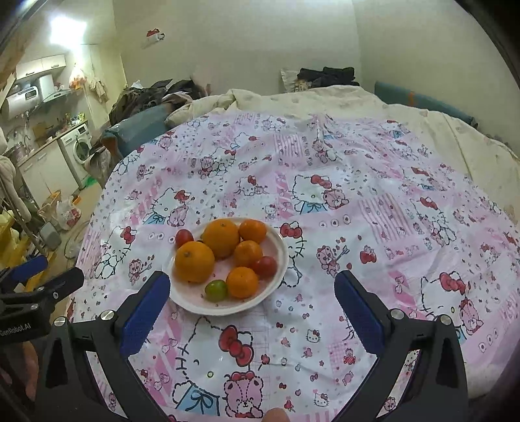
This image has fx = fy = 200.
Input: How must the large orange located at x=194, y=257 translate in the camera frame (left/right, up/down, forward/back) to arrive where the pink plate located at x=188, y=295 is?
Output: 1.1 centimetres left, 5.8 centimetres down, 0.5 centimetres back
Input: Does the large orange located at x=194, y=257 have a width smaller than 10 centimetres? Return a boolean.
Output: True
